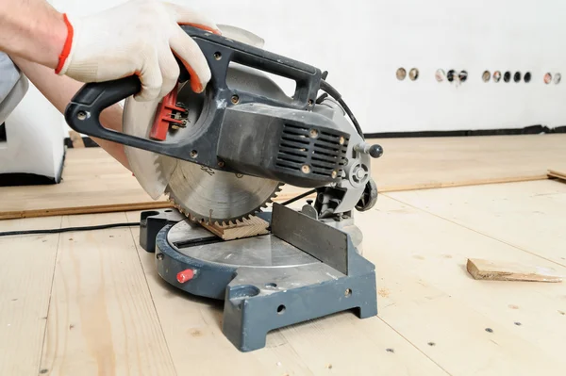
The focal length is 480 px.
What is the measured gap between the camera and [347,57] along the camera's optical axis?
10.9 ft

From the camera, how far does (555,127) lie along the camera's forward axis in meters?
4.29

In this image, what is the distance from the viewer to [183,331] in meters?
0.85

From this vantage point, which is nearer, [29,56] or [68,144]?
[29,56]

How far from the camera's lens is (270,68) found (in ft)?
3.00

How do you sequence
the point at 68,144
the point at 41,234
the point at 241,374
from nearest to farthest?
the point at 241,374, the point at 41,234, the point at 68,144

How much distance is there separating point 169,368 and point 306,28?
2757mm

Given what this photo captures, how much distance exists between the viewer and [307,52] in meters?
3.18

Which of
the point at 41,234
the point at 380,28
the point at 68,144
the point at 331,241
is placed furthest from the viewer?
the point at 380,28

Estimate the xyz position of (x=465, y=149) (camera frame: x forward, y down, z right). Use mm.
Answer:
(3107, -248, 1172)

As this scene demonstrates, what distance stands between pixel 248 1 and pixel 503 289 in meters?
2.42

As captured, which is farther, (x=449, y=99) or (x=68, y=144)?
(x=449, y=99)

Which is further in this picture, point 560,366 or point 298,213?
point 298,213

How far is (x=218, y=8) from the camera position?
2857 millimetres

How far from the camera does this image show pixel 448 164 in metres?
2.52

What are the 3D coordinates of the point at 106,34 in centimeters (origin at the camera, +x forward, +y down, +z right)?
(77, -24, -28)

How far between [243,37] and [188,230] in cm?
44

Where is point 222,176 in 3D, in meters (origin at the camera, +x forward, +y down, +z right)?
(1.00, -0.02, -0.13)

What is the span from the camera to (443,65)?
367 centimetres

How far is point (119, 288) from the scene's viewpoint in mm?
1004

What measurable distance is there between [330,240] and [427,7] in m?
3.07

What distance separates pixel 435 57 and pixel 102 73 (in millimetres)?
3283

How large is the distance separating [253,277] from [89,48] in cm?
47
